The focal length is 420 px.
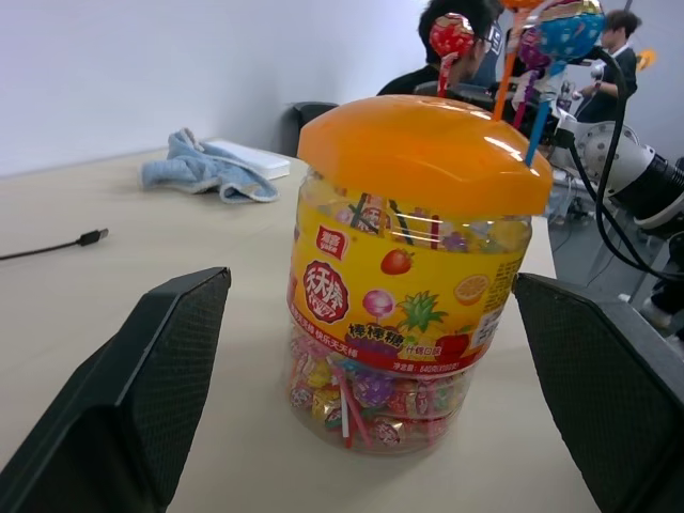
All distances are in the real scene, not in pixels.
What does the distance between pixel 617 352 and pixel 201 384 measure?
72 millimetres

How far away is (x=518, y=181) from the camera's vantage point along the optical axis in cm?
16.2

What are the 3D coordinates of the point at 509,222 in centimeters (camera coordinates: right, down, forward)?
(6.9, -1.5, 17.3)

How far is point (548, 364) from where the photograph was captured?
84mm

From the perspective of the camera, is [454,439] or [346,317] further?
[454,439]

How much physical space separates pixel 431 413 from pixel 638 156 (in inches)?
11.85

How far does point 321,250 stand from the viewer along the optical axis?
0.625ft

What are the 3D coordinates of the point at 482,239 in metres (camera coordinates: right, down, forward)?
(0.057, -0.007, 0.171)

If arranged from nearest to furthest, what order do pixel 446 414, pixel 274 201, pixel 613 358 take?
pixel 613 358 < pixel 446 414 < pixel 274 201

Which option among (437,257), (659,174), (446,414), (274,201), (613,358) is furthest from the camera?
(274,201)

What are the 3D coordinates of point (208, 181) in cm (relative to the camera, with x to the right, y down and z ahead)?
(-19.1, -11.1, 60.5)

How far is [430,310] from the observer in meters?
0.185

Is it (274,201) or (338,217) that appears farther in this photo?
(274,201)

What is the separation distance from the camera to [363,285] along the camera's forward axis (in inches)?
7.28

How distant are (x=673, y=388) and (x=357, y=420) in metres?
0.193

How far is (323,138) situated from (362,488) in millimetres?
190

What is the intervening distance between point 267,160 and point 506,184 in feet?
1.891

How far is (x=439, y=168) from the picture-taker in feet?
0.514

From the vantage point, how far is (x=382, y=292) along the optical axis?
0.600 feet

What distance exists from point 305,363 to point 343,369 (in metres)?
0.029

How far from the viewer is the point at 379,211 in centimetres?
17.0

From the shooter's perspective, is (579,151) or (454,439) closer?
(454,439)

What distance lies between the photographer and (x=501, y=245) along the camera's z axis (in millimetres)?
175
